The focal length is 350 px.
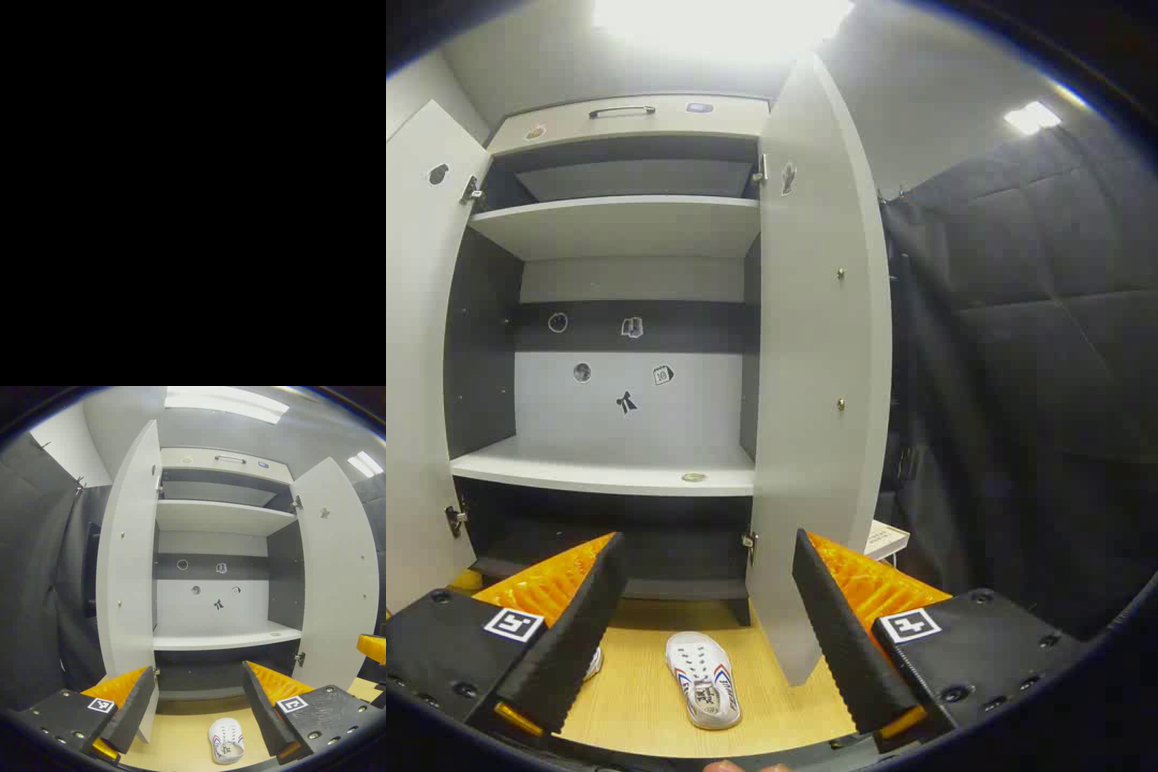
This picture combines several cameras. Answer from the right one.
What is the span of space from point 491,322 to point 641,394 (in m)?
0.338

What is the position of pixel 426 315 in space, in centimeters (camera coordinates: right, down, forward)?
(-43.5, -11.1, 25.9)

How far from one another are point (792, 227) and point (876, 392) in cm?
21.0

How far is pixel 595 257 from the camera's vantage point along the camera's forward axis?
1.960 feet

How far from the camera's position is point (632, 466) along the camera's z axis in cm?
45.3

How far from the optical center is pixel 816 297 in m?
0.242

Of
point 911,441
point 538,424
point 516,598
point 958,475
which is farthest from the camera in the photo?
point 911,441

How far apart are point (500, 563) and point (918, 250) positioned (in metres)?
1.437

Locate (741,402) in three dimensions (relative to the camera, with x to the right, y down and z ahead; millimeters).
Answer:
(-62, 39, 697)

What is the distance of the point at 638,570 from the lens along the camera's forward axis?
0.433m

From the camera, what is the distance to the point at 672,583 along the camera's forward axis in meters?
0.417

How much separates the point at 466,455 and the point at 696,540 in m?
0.437

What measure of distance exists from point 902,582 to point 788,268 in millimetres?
290

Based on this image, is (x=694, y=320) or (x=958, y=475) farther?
(x=958, y=475)

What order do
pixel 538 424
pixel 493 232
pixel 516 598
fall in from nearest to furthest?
pixel 516 598
pixel 493 232
pixel 538 424

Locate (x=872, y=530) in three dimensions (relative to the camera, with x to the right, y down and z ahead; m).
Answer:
(0.243, 0.363, 0.693)

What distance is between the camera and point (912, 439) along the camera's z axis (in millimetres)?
1086

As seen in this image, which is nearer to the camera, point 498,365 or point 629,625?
point 629,625

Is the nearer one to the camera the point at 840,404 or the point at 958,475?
the point at 840,404

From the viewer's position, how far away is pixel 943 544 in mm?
877

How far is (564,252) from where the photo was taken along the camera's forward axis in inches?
21.43

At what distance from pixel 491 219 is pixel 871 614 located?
2.151 feet

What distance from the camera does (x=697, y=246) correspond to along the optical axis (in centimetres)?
60.3
